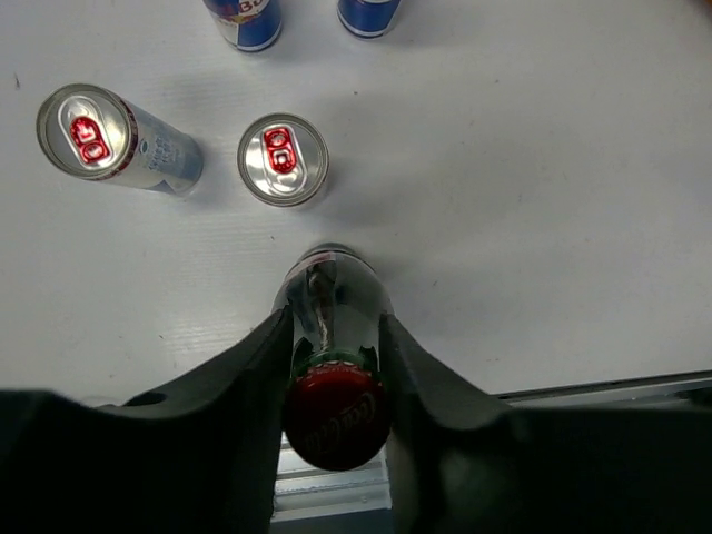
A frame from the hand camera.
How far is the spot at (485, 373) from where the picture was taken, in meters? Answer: I'd say 0.405 m.
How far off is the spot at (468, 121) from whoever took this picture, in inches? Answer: Close to 14.9 in.
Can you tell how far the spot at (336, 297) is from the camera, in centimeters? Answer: Close to 17.6 cm.
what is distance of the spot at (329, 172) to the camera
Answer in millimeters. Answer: Its depth is about 376 mm.
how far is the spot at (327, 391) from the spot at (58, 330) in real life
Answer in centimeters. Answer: Roughly 37.0 cm.
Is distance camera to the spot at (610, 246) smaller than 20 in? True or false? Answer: true
